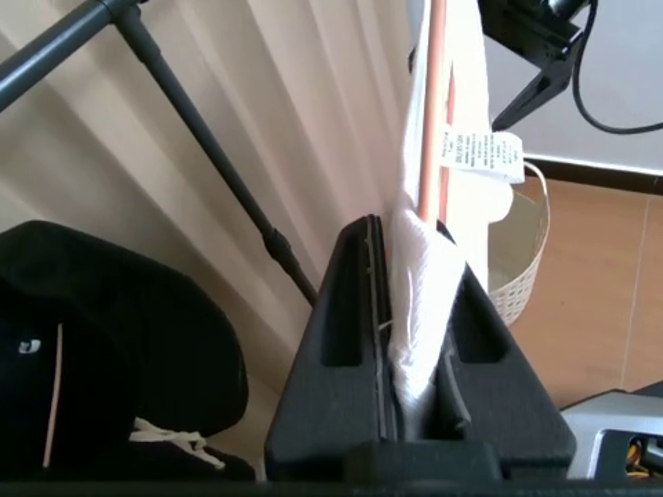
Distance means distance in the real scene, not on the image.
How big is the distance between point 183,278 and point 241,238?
0.23 m

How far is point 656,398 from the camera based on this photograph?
0.89m

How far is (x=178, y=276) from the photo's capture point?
0.69 metres

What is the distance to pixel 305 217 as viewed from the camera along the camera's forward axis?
1.05m

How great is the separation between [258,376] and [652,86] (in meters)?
1.28

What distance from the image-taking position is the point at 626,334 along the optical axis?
3.867 ft

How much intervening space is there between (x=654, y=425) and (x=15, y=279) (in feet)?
3.59

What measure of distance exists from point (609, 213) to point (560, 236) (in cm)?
18.1

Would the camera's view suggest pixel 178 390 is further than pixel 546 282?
No

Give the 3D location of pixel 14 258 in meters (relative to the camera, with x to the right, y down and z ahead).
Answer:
(-0.295, 0.010, 0.433)

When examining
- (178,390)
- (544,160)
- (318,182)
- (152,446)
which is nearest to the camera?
(152,446)

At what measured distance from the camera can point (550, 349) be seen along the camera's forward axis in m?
1.22

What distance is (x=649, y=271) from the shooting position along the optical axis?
125.4 centimetres

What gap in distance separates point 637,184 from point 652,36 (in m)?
0.51

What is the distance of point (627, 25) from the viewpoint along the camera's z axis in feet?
3.43

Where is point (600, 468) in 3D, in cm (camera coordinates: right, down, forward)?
(54.2, 44.5, 86.4)

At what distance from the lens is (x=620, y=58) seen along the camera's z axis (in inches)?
43.91

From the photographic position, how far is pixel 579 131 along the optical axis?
134.2cm

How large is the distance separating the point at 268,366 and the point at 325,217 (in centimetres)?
40.9

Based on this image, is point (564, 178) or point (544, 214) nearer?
point (544, 214)

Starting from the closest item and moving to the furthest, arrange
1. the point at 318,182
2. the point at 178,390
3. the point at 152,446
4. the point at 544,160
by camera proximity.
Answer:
1. the point at 152,446
2. the point at 178,390
3. the point at 318,182
4. the point at 544,160

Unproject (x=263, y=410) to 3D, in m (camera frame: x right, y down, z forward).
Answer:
(-0.178, 0.428, 1.193)

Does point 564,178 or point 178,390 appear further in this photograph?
point 564,178
